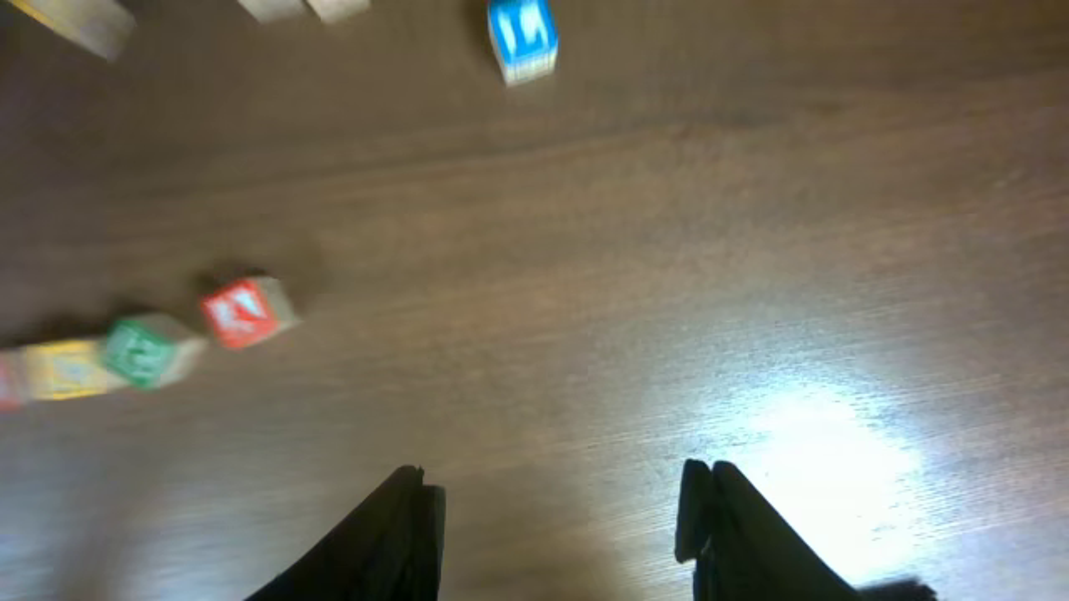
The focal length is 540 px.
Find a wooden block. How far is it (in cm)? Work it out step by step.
Pixel: (154, 348)
Opposite edges: (132, 383), (171, 317)
Span in the image = √((171 - 132)² + (383 - 317)²) = 77 px
Actual span ≈ 4.2 cm
Depth = focal length · actual span / span in the image = 540 · 4.2 / 77 = 29.5 cm
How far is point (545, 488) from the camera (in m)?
0.342
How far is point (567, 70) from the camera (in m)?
0.322
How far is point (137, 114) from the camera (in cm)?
31.3
